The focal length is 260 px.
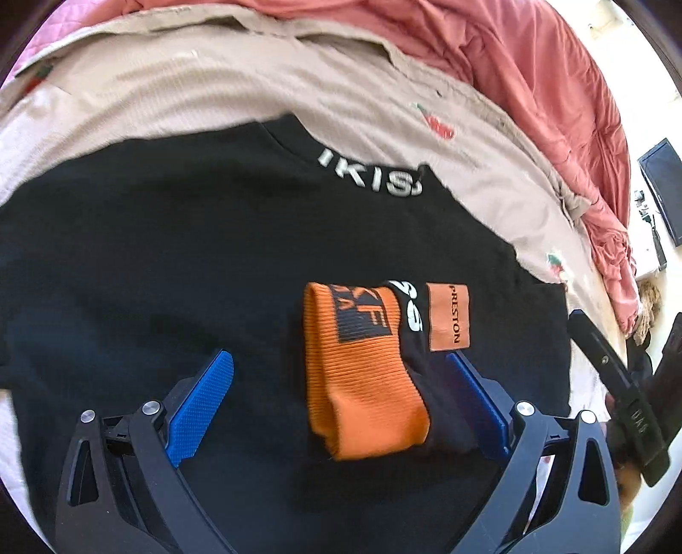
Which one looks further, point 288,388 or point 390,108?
point 390,108

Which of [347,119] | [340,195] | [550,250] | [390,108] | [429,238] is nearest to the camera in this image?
[340,195]

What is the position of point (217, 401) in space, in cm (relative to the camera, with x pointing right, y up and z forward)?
(-4.9, -4.9, 9.1)

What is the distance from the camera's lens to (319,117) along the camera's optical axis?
0.186 m

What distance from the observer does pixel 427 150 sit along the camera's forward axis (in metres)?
0.245

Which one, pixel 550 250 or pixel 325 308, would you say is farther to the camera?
pixel 550 250

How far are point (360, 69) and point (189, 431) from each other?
0.377 m

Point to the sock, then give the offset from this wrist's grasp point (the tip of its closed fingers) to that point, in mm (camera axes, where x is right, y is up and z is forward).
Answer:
(362, 374), offset (11, -7, -20)

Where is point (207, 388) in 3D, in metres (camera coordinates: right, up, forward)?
(-0.049, -0.041, 0.084)

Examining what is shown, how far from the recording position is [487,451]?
63mm

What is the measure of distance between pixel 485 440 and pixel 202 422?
100 mm

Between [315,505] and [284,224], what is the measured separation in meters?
0.151

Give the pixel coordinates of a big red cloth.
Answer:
(533, 85)

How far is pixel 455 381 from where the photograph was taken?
0.097 meters

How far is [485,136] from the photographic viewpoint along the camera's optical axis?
0.325 meters

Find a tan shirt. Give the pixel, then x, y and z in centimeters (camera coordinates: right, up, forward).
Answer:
(213, 85), at (-10.4, 16.3, 15.5)

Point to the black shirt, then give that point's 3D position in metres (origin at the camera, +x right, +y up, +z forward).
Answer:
(171, 264), at (-0.081, 0.008, 0.108)

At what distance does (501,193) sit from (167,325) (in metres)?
0.376

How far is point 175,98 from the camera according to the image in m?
0.145

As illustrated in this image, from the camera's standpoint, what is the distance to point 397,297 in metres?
0.142

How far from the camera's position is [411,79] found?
0.306 metres
